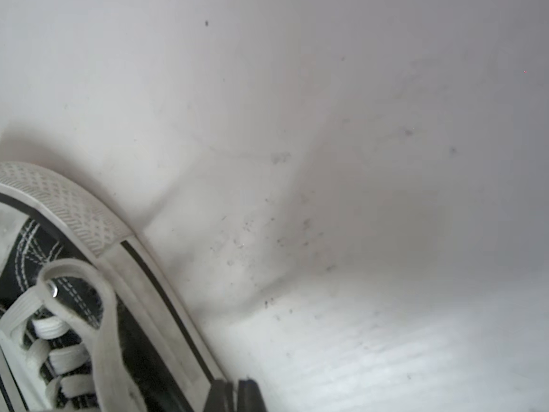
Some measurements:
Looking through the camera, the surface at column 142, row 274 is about 130 mm away.
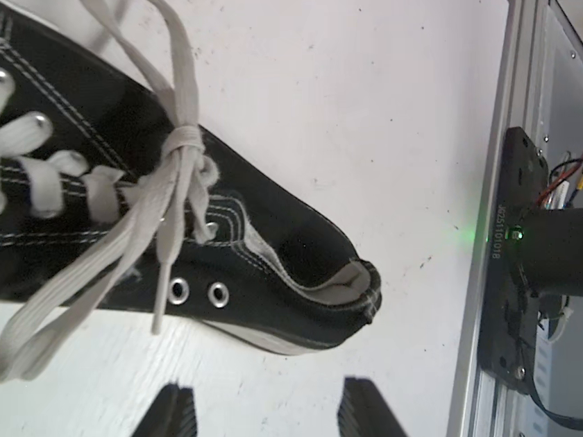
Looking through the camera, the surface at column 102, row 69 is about 155 mm away.
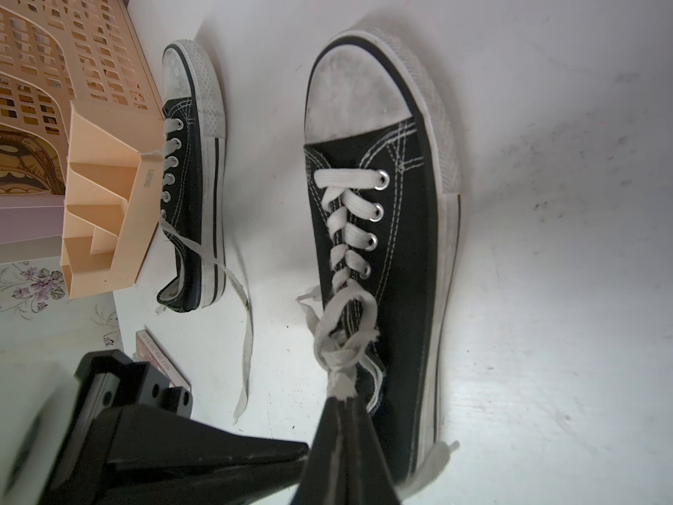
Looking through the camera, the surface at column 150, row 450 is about 107 mm away.
